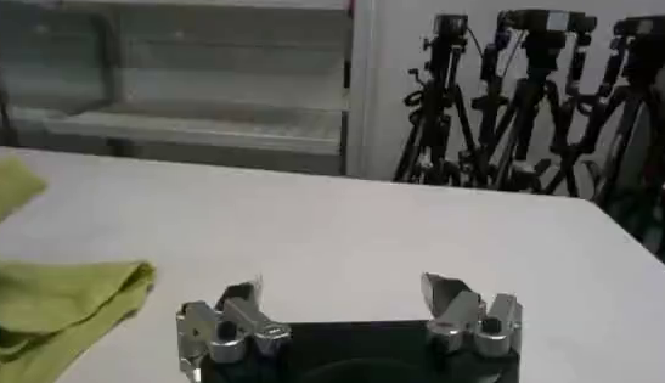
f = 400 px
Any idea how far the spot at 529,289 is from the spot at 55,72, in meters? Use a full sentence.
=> The actual distance between the spot at 529,289 and the spot at 55,72 is close to 1.702 m.
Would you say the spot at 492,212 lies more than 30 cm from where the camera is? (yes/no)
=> yes
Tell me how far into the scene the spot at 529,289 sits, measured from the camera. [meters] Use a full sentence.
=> In this image, the depth of the spot at 529,289 is roughly 0.378 m.
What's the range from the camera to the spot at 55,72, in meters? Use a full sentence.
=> The spot at 55,72 sits 1.470 m from the camera.
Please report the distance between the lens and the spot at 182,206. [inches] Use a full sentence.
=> From the viewpoint of this photo, the spot at 182,206 is 20.9 in away.
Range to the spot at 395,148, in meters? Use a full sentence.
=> Seen from the camera, the spot at 395,148 lies at a depth of 1.554 m.
